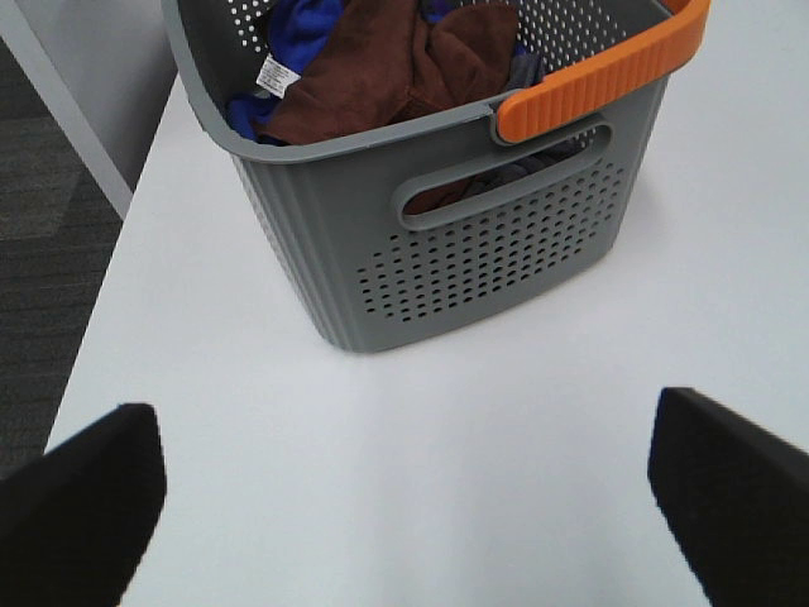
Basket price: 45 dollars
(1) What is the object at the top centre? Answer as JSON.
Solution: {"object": "grey plastic basket holding cloth items"}
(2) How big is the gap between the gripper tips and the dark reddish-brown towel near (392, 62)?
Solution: 16.2 inches.
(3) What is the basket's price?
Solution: The basket's price is 45 dollars.
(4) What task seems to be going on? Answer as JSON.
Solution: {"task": "handling laundry"}
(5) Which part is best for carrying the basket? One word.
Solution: Handle
